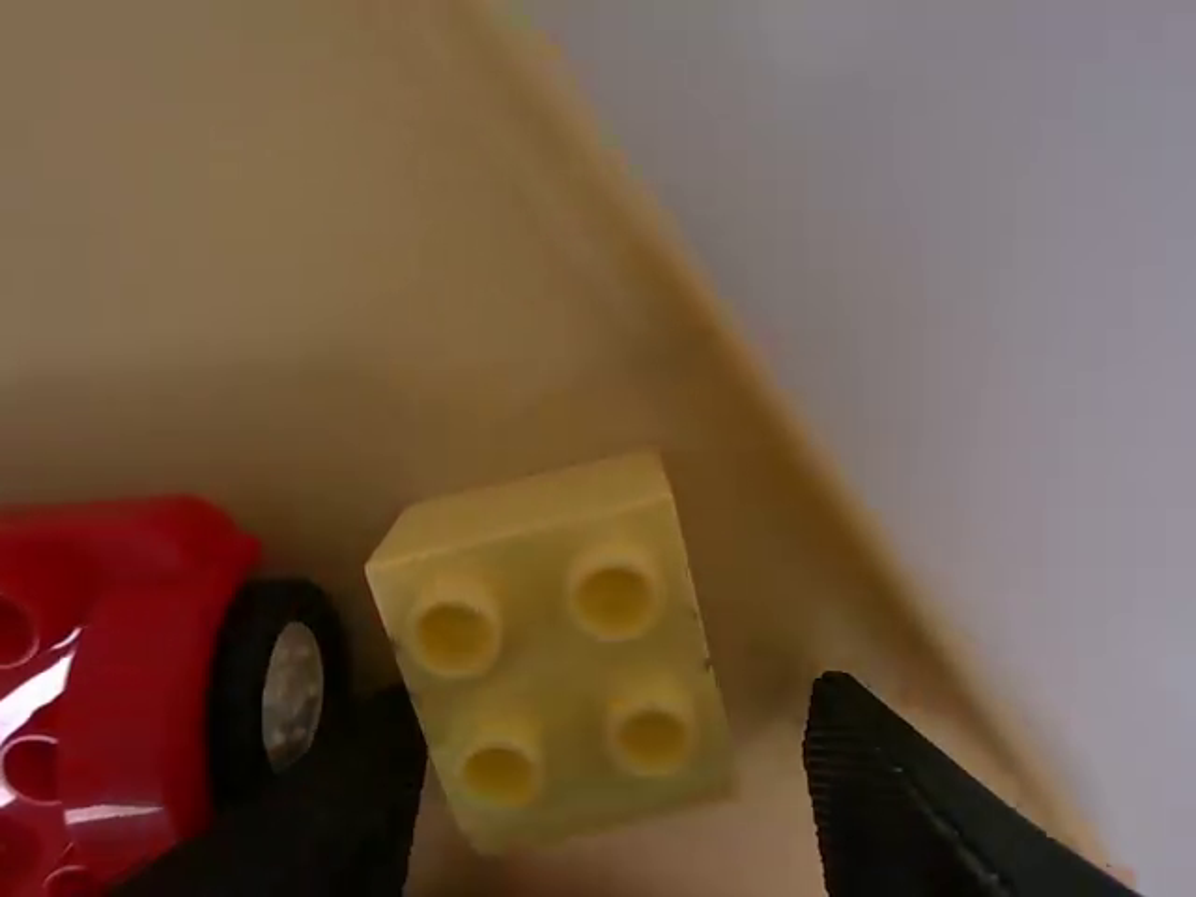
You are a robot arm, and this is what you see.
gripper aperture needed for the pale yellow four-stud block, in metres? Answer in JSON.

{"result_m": 0.031}

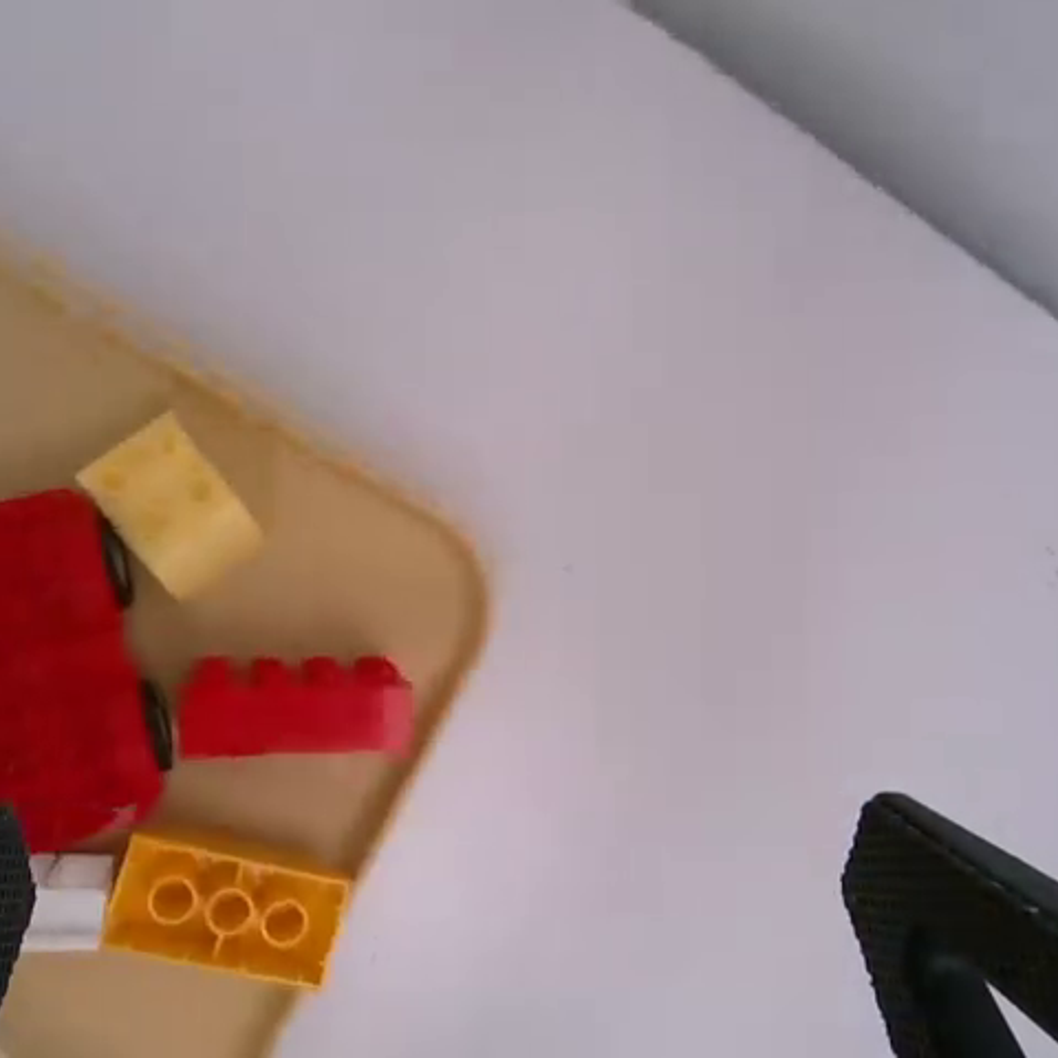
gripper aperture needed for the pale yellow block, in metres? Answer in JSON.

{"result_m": 0.033}

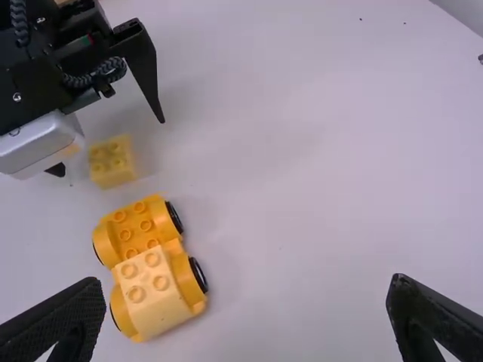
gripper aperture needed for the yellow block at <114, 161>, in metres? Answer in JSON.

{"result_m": 0.036}

